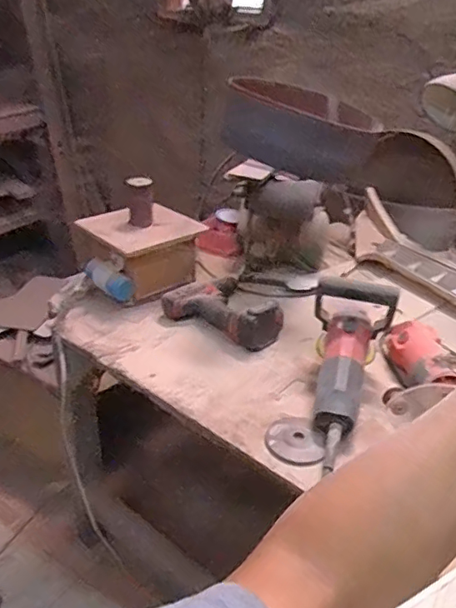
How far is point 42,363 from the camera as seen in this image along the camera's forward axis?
1.444m

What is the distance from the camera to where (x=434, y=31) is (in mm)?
1270

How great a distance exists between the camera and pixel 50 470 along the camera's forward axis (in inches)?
61.11

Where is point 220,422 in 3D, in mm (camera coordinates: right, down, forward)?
(-11, 172, 767)

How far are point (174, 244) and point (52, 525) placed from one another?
921 mm

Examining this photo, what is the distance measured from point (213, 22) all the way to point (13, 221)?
108.7cm

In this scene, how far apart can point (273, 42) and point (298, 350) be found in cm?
90.7

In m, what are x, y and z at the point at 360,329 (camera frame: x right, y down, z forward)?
(0.206, 0.040, 0.832)

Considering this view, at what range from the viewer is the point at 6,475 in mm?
1565

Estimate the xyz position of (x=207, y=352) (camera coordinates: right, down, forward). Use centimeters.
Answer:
(-3.6, 8.4, 91.7)

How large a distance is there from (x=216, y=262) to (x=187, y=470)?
0.720m

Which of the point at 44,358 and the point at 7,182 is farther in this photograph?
the point at 7,182

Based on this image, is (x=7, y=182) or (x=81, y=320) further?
(x=7, y=182)

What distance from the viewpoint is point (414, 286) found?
1.128m

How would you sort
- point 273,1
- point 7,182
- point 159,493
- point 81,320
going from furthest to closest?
point 7,182 → point 159,493 → point 273,1 → point 81,320

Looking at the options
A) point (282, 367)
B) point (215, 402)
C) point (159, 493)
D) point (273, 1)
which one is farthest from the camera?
point (159, 493)

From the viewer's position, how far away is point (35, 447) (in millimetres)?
1632

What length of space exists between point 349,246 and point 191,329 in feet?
1.690

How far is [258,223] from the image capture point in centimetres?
111.9

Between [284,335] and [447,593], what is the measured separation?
2.751 ft

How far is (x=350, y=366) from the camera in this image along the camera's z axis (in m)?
0.774

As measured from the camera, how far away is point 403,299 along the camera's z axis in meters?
1.068
